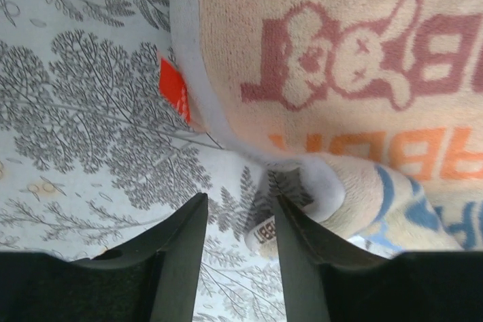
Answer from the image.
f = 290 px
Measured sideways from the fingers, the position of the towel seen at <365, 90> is 7 cm right.
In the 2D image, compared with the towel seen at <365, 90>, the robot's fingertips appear lower.
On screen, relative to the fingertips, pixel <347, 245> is lower.
